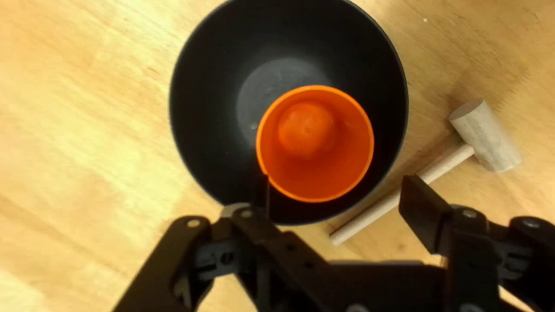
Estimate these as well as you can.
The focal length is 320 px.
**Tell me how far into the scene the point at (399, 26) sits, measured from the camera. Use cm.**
27.7 cm.

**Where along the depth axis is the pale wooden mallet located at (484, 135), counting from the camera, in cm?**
26.6 cm.

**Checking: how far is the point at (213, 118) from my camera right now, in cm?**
25.5 cm.

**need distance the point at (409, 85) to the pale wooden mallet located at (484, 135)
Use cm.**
7.5 cm.

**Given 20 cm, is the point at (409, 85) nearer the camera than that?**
No.

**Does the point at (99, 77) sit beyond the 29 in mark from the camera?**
No.

